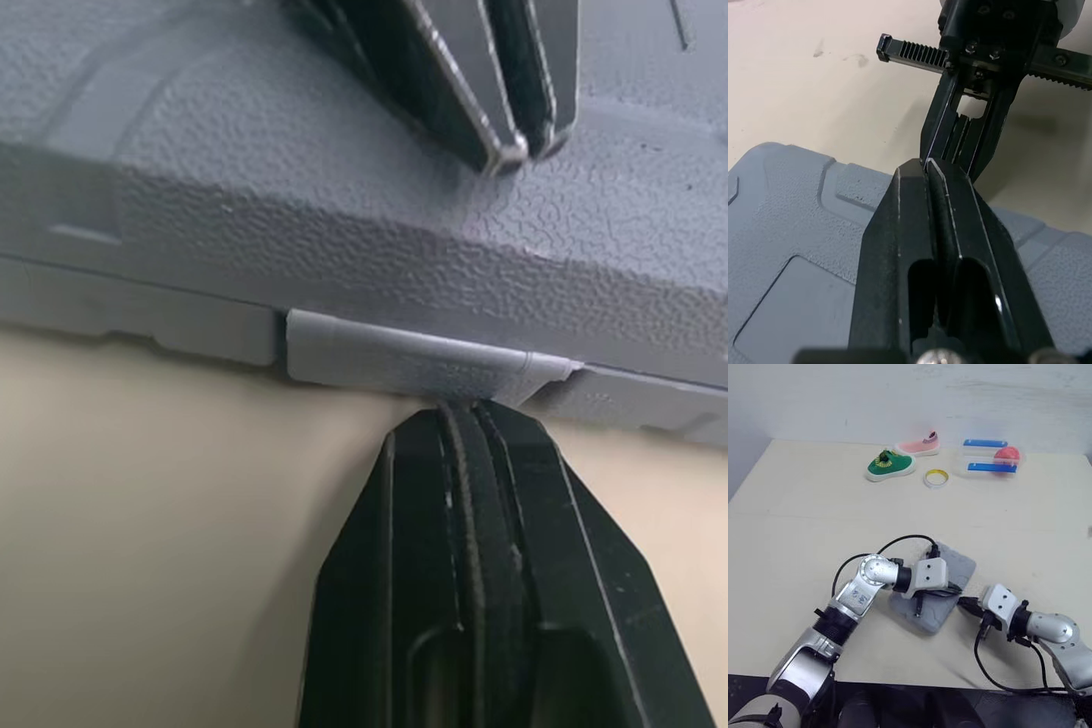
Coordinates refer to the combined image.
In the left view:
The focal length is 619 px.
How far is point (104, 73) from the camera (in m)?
0.064
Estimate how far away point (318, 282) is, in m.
0.073
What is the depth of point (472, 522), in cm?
6.4
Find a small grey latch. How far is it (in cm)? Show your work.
Pixel: (422, 361)
Opposite edges: (286, 343), (538, 389)
Span in the image = sqrt((538 - 286)^2 + (389 - 343)^2) = 256 px
Actual span: about 3.6 cm
Distance = focal length * actual span / span in the image = 619 * 3.6 / 256 = 8.7 cm
